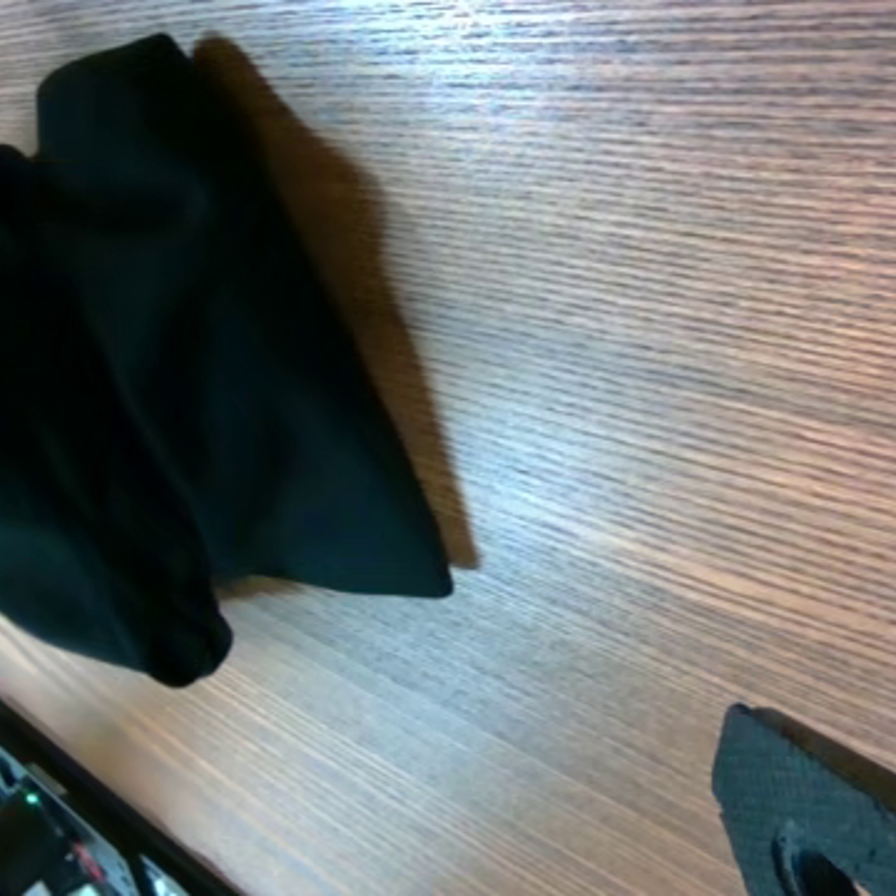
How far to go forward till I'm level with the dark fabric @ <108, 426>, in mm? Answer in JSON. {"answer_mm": 128}
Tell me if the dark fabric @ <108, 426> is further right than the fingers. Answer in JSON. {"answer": false}
